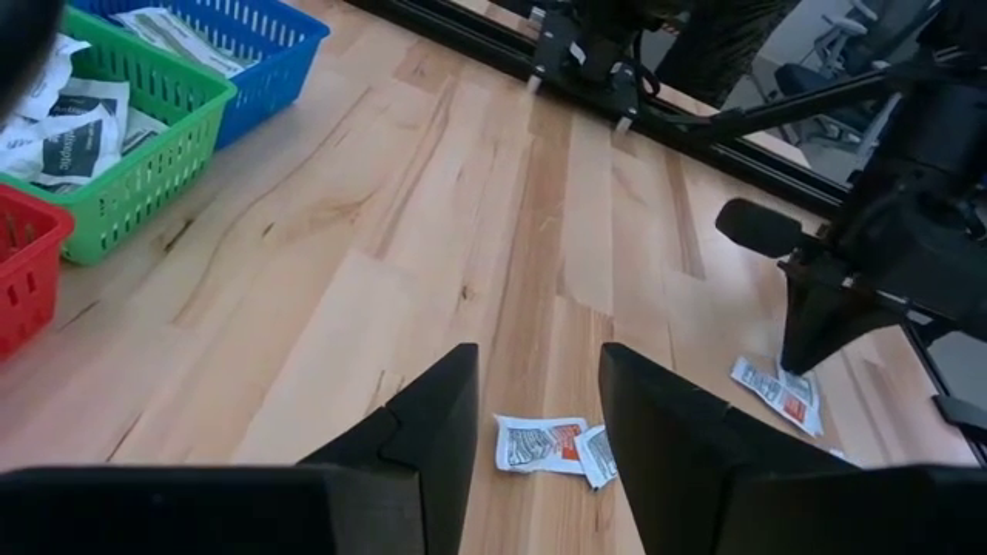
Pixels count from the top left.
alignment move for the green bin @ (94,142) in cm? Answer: left: 19.7, up: 3.8
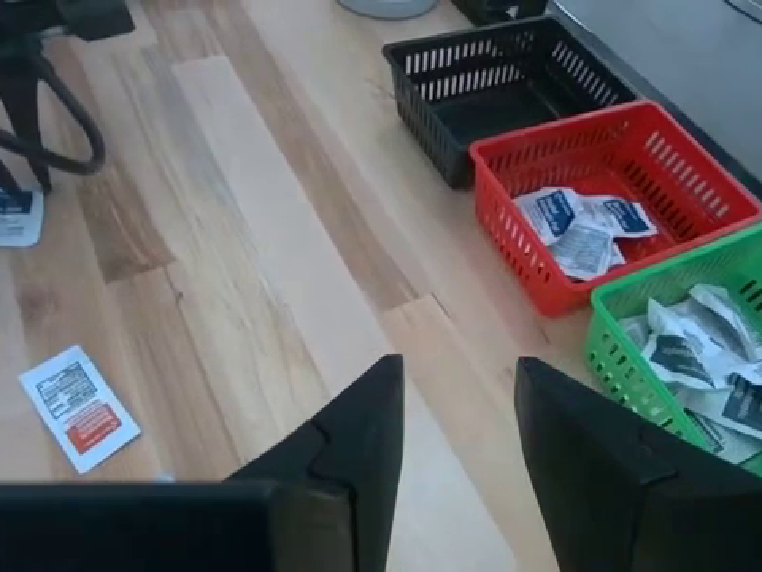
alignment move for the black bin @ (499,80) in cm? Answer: right: 6.1, up: 6.6
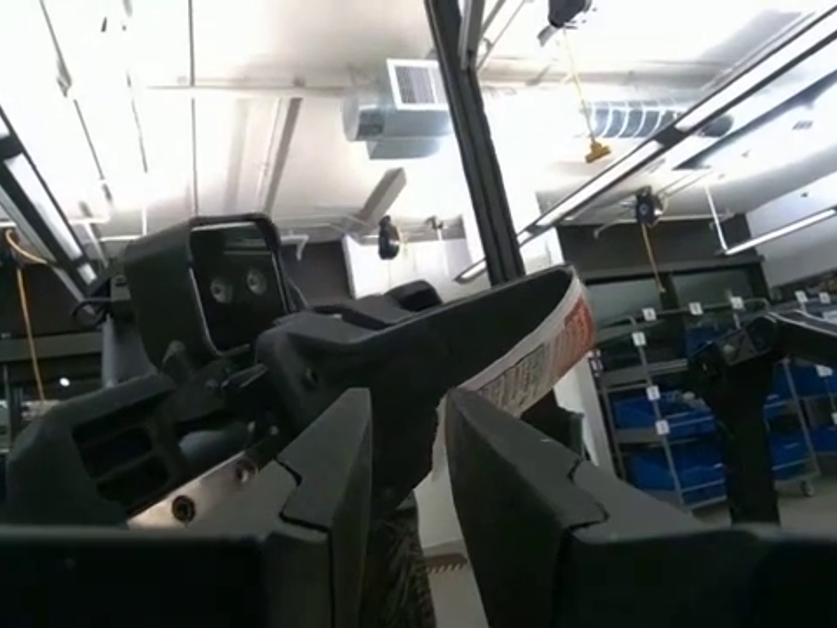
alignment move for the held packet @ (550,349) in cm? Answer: right: 3.5, up: 0.2
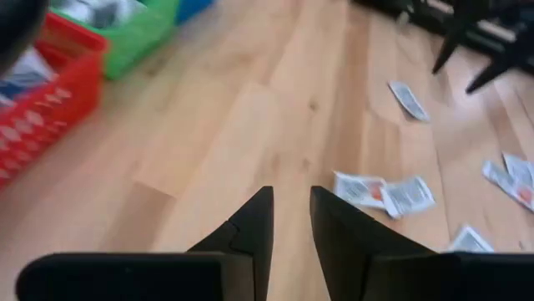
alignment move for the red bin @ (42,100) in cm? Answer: left: 13.7, up: 3.2
